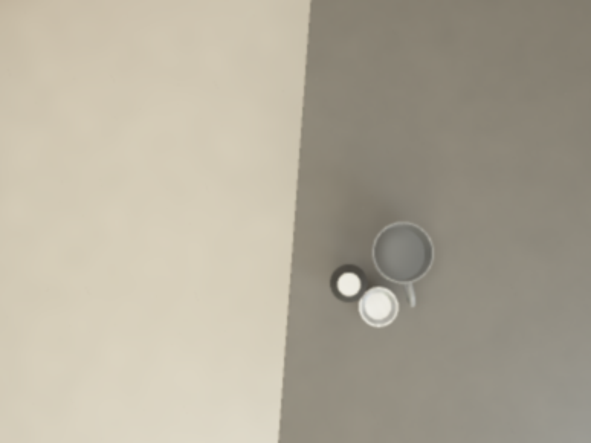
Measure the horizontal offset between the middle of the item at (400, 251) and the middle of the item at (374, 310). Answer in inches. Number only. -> 3.7
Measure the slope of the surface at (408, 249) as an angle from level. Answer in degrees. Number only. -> 0
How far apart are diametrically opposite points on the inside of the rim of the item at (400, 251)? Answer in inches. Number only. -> 3.5
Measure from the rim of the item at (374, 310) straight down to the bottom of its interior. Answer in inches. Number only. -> 0.5
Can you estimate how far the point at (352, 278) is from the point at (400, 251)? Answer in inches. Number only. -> 7.0
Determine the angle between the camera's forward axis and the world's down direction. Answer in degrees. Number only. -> 8
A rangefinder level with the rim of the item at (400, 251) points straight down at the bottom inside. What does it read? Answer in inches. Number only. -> 2.8
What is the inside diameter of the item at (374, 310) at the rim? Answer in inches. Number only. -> 2.3
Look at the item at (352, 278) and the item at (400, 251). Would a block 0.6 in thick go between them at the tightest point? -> Yes
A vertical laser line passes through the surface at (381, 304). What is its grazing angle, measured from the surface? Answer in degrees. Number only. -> 89
